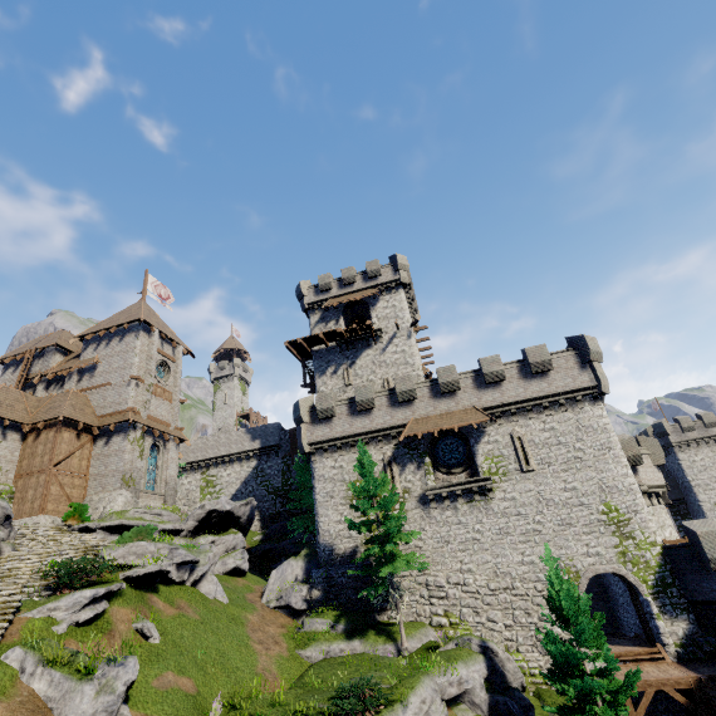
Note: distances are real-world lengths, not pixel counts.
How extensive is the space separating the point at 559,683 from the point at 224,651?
44.7 ft

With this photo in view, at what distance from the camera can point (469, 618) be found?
22.0m

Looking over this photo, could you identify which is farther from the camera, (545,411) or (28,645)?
(545,411)

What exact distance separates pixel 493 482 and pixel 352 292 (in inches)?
891

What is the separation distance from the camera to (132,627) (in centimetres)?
1541

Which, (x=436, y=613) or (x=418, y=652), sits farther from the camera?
(x=436, y=613)

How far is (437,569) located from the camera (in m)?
23.9

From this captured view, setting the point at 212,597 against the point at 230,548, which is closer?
the point at 212,597

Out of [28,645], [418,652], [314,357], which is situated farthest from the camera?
[314,357]

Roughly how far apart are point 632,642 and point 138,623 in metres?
24.8

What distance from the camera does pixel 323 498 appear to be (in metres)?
27.4

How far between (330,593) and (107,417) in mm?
21445

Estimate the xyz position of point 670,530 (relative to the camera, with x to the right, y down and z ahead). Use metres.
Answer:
(20.60, 11.47, 26.83)

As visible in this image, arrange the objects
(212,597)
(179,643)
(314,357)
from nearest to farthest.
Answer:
(179,643)
(212,597)
(314,357)

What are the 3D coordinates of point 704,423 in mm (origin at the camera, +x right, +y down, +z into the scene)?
(43160, 8330, 51073)

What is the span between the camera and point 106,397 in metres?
31.7

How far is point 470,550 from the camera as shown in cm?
2392

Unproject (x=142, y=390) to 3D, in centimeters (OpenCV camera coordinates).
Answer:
(-1769, 267, 3249)

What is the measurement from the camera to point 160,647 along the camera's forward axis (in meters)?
15.3

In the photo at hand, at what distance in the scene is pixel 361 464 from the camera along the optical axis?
2423cm

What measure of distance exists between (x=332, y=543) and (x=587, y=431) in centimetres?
1758

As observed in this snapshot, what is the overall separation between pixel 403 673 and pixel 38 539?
66.5 ft

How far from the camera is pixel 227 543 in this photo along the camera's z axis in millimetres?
29168
